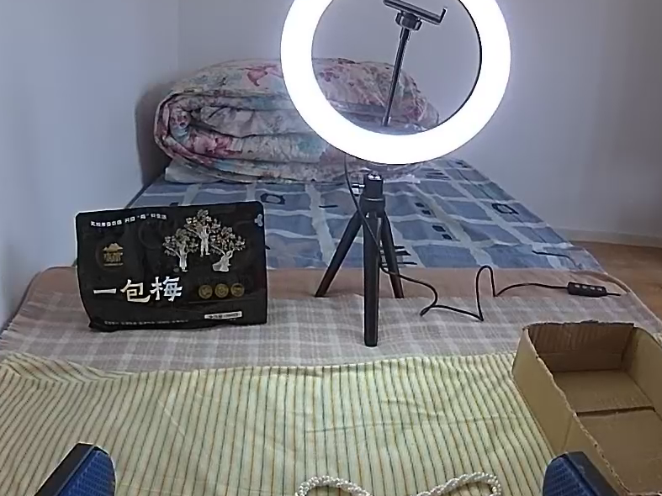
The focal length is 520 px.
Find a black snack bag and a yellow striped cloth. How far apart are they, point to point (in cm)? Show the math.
Black snack bag: at (172, 266), depth ≈ 60.5 cm
Yellow striped cloth: at (154, 412), depth ≈ 47.6 cm
Gap across the image ≈ 15.1 cm
Depth gap = 60.5 - 47.6 = 12.9 cm
Distance = √(gap across the image² + depth gap²) = √(15.1² + 12.9²) = 19.9 cm
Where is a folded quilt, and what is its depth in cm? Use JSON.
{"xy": [238, 128], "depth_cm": 124.9}
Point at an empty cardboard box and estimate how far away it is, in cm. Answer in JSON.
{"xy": [630, 417], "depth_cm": 47.9}
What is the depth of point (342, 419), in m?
0.49
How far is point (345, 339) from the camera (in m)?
0.63
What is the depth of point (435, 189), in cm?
135.9
